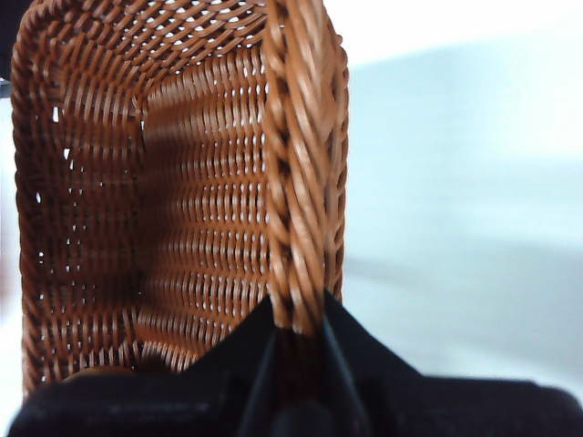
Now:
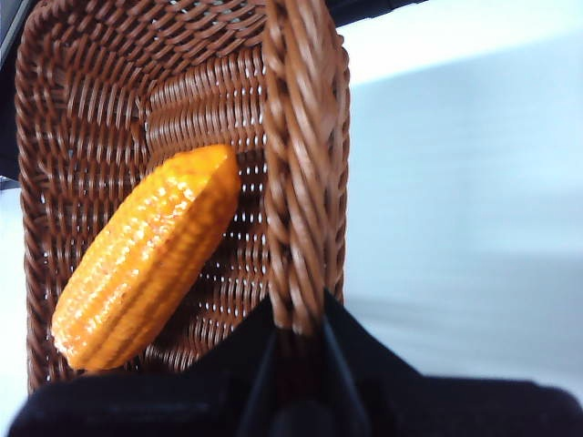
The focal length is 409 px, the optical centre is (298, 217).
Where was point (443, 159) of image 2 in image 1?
[532, 78]
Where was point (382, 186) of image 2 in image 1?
[451, 107]
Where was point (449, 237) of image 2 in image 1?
[534, 168]
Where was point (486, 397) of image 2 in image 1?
on the gripper
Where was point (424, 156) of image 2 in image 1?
[507, 73]
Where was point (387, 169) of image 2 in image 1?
[459, 88]
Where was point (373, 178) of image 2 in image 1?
[441, 98]
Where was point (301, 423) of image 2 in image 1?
on the gripper
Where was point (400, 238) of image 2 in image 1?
[471, 167]
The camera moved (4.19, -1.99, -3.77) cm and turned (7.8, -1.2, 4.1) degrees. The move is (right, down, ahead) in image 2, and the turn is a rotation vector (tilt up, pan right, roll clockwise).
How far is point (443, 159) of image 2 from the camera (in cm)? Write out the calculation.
Match in image 1: (532, 78)
Lens distortion: small
Corrected for the turn = (532, 78) rotated by (-7.8, 1.2, -4.1) degrees = (526, 120)
Shift in x = 526 − 443 = 83 px
Pixels from centre = 526 − 298 = 228 px
Depth = (focal length × move right − pixels from centre × move ahead) ÷ shift = (409 × 4.19 − 228 × (-3.77)) ÷ 83 = (1713.71 − (-859.56)) ÷ 83 = 2573.27 ÷ 83 = 31.0 cm
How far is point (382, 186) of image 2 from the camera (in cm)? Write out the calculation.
Match in image 1: (451, 107)
Lens distortion: small
Corrected for the turn = (451, 107) rotated by (-7.8, 1.2, -4.1) degrees = (450, 154)
Shift in x = 450 − 382 = 68 px
Pixels from centre = 450 − 298 = 152 px
Depth = (focal length × move right − pixels from centre × move ahead) ÷ shift = (409 × 4.19 − 152 × (-3.77)) ÷ 68 = (1713.71 − (-573.04)) ÷ 68 = 2286.75 ÷ 68 = 33.6 cm
